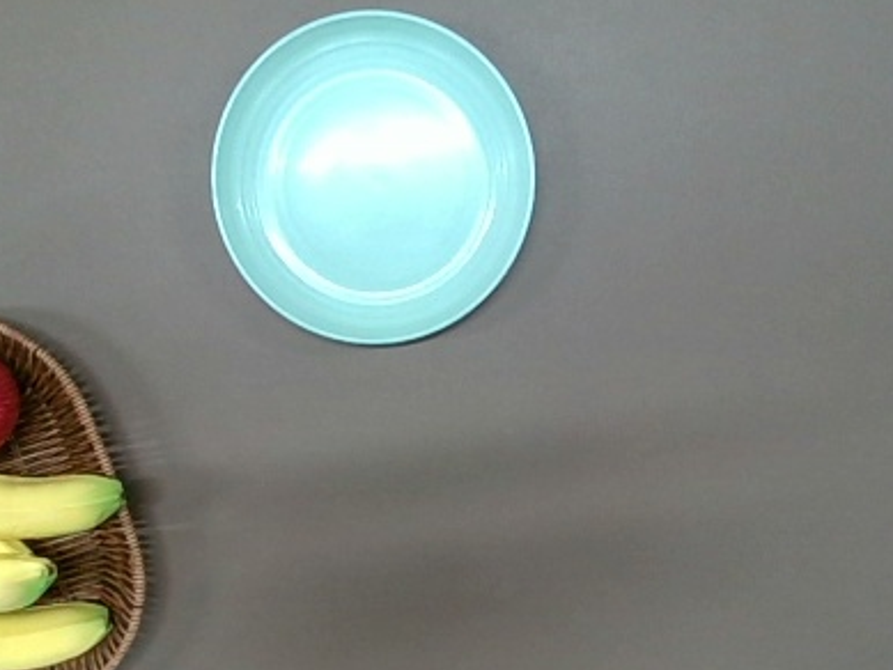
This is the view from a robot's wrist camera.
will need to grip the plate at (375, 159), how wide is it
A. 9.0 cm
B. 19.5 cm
B. 19.5 cm
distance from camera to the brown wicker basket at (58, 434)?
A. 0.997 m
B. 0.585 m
B. 0.585 m
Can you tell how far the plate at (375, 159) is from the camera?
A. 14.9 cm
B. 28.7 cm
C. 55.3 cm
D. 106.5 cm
C. 55.3 cm
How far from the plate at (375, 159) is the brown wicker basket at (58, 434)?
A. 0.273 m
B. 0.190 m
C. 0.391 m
A. 0.273 m
